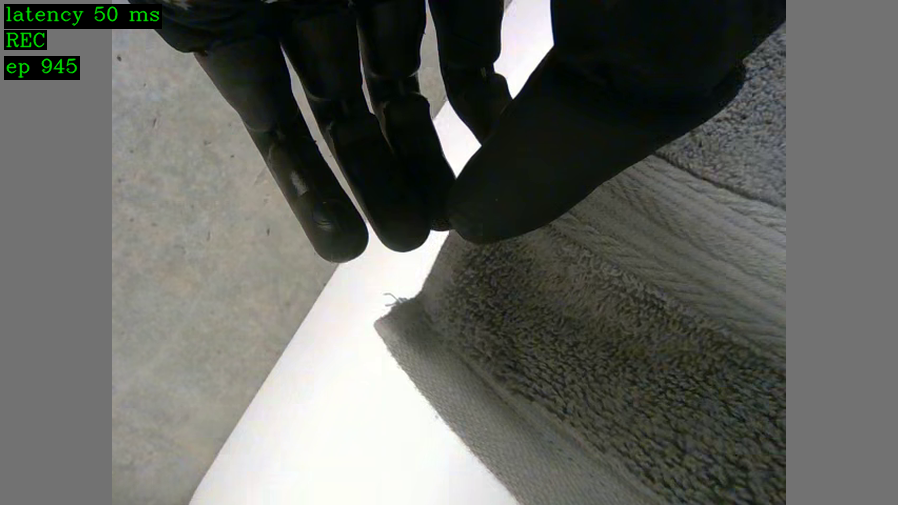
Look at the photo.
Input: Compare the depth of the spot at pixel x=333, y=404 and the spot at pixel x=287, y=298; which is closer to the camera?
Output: The spot at pixel x=333, y=404.
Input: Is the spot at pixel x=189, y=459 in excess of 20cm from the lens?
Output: Yes.
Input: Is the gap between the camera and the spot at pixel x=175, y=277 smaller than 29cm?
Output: No.
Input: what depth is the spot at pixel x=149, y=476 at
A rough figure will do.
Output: Roughly 48cm.
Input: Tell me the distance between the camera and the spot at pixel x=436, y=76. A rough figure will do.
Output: Roughly 61cm.
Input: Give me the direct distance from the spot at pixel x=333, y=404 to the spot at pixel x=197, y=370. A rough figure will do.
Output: Roughly 23cm.
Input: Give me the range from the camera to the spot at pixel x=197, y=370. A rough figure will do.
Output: Roughly 49cm.
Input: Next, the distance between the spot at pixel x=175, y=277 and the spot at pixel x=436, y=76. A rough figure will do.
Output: Roughly 44cm.
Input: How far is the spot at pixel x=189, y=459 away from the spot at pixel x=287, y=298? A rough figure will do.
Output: Roughly 22cm.
